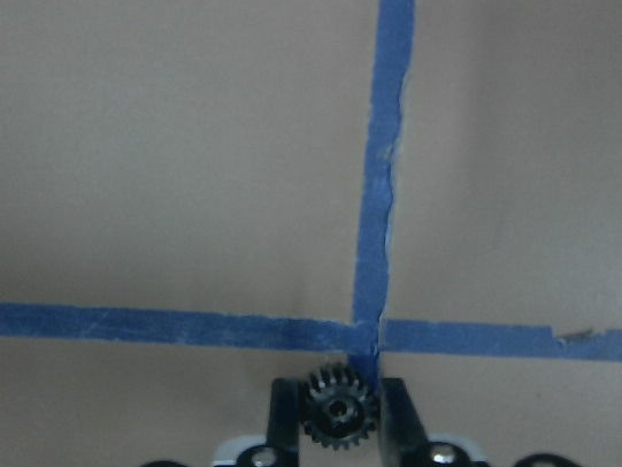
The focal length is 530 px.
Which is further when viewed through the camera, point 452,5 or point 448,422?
point 448,422

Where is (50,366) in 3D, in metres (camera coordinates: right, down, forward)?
(-0.075, 0.038, 0.152)

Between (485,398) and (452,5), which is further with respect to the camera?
(485,398)

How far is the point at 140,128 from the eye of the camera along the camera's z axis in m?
0.142

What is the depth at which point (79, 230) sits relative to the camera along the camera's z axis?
146 mm

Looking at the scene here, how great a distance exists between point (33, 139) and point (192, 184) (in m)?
0.044

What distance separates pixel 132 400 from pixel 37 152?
7.5cm

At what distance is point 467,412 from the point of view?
0.534 ft

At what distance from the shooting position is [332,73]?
0.465 ft

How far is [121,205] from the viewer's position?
0.145 m

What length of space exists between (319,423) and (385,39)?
0.100 m

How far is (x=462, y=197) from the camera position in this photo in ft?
0.493

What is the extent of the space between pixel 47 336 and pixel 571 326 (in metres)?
0.152

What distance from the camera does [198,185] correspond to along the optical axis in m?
0.145

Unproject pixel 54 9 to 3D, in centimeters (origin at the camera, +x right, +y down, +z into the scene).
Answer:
(-6.6, -5.8, 13.5)

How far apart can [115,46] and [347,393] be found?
112 mm

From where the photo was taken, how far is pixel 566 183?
15.1 centimetres

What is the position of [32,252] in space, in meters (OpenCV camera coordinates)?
(-0.077, 0.005, 0.146)

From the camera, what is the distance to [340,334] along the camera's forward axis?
156 millimetres

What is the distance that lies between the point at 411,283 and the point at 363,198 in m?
0.028

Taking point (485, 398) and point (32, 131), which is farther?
point (485, 398)
